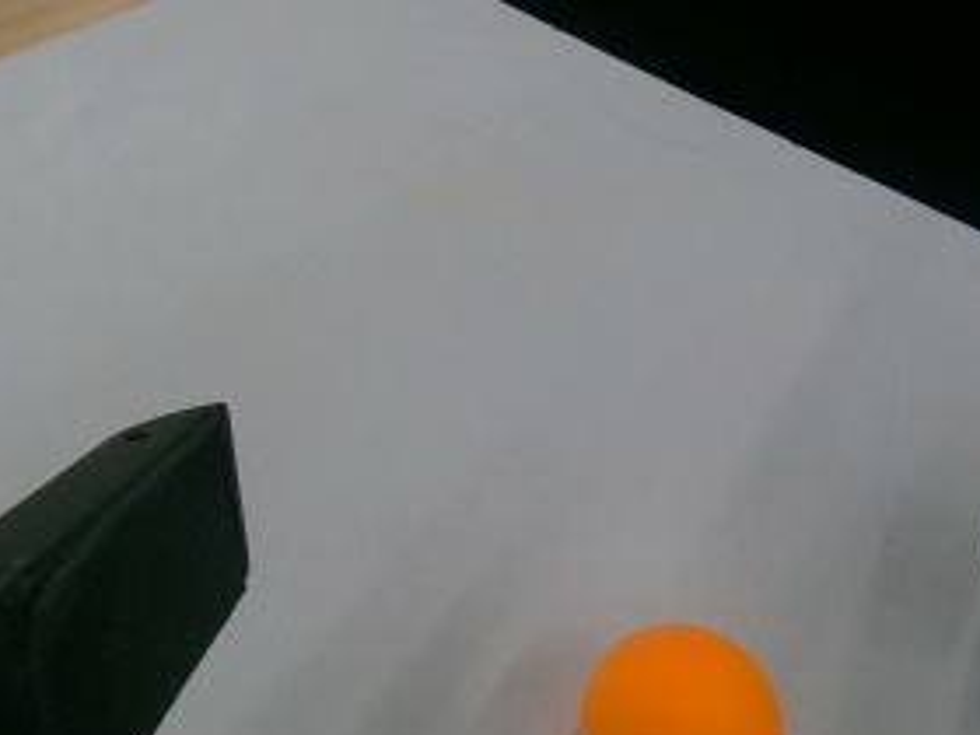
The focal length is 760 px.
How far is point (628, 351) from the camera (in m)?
0.239
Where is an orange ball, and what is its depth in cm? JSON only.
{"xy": [680, 708], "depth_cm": 13.7}
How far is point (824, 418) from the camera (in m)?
0.238
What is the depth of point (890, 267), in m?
0.291
